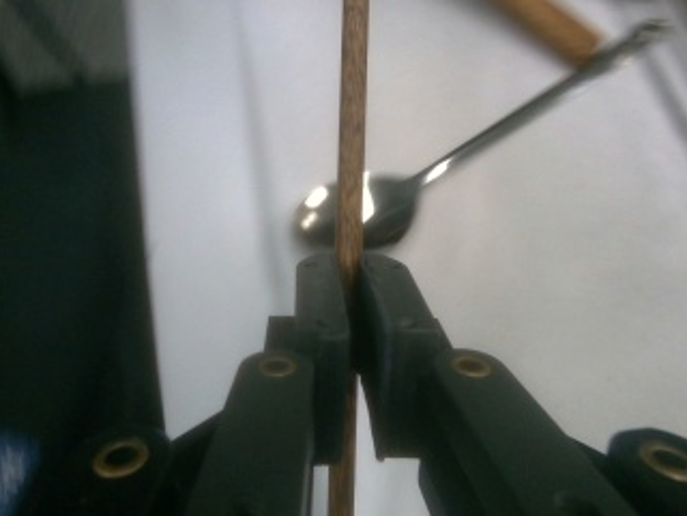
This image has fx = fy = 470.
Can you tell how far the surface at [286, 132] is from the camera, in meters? roughly 0.199 m
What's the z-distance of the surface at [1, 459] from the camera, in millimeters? roughly 159 mm
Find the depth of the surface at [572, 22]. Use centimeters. roughly 20.0 cm
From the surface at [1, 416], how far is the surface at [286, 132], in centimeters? roughly 15.8 cm
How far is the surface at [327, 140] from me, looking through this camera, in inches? roughly 7.8 in
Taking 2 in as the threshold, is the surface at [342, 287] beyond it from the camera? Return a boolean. true
